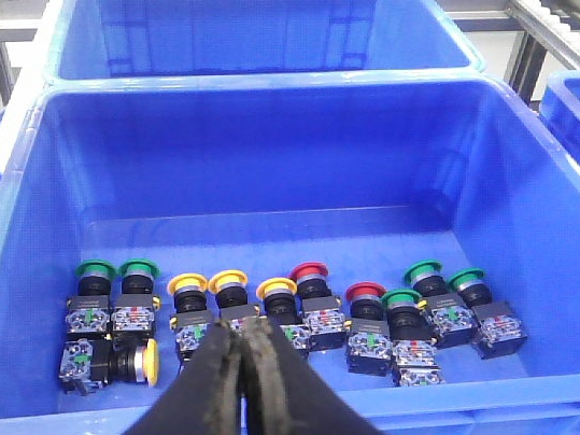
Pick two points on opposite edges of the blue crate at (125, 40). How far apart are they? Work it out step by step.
Real size ≈ 42.6 cm
Edges: (52, 43), (470, 43)
Size in pixels = 470 - 52 = 418 px
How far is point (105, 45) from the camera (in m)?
0.754
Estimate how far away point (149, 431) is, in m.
0.072
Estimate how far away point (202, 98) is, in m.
0.479
